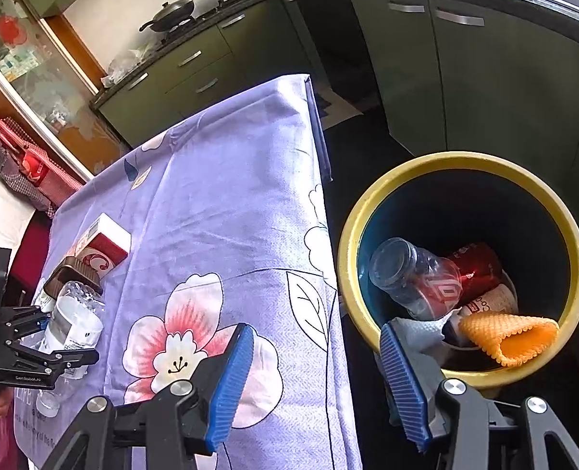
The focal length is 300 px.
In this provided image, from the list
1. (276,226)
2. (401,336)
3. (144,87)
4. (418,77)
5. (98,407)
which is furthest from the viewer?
(144,87)

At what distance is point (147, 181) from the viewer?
42.5 centimetres

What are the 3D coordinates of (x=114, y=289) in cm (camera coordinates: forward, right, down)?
(30.7, -21.1, 6.0)

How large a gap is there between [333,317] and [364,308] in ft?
0.109

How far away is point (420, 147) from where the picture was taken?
0.976m

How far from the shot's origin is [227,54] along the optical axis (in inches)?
59.14

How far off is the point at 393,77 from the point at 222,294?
93.0 cm

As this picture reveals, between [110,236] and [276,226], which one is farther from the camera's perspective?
[110,236]

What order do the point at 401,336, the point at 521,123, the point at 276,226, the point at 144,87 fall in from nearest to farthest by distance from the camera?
the point at 401,336
the point at 276,226
the point at 521,123
the point at 144,87

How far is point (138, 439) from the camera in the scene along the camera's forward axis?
0.061 metres

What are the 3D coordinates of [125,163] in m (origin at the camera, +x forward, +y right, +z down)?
(0.476, -0.303, -0.135)

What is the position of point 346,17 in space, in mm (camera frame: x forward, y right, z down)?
(846, 183, -795)

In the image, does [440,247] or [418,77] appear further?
[418,77]

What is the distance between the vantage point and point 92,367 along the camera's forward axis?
0.830ft

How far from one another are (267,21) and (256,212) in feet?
5.537

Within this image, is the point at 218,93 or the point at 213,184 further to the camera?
the point at 218,93

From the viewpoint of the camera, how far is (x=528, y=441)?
0.042m

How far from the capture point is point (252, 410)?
0.546 feet

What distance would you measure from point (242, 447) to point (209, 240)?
18.4cm

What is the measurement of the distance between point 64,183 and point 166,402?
4.924ft

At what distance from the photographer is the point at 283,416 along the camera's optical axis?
0.526 ft

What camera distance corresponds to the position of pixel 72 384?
0.256 metres

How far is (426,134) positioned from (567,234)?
795 millimetres
